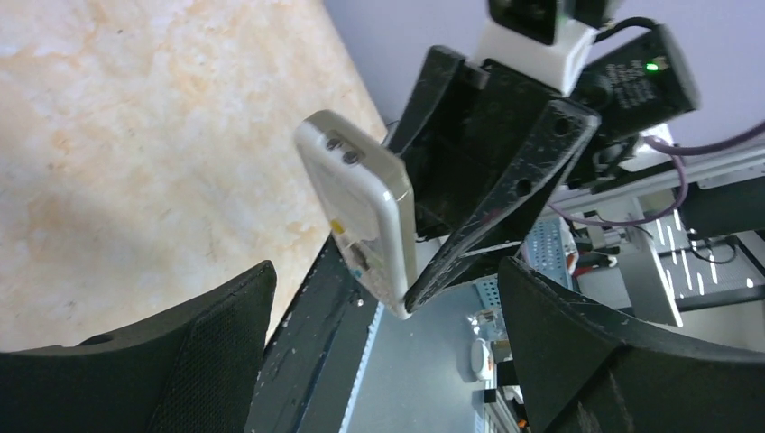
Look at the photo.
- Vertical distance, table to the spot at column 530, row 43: 266 millimeters
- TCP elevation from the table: 192 millimeters
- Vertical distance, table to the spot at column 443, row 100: 215 millimeters
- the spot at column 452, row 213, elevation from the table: 193 millimeters
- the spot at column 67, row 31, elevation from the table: 0 millimeters
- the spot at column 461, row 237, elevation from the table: 209 millimeters
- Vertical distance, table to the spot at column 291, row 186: 0 millimeters
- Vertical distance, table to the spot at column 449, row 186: 197 millimeters
